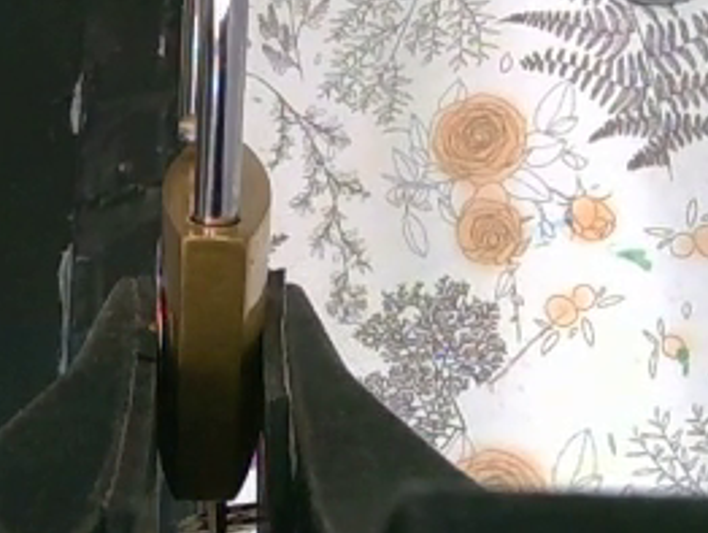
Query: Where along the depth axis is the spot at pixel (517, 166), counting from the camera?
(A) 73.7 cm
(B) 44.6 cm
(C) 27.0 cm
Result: B
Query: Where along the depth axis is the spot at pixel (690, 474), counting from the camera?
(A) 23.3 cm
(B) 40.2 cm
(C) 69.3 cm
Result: B
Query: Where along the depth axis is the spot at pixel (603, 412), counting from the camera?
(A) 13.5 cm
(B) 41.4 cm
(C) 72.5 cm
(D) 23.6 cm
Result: B
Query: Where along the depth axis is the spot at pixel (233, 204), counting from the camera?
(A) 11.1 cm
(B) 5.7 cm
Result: A
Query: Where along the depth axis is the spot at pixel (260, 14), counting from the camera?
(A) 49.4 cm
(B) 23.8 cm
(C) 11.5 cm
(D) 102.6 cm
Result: A
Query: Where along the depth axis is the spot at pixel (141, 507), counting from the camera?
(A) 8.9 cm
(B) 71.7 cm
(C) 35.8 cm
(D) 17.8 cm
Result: A
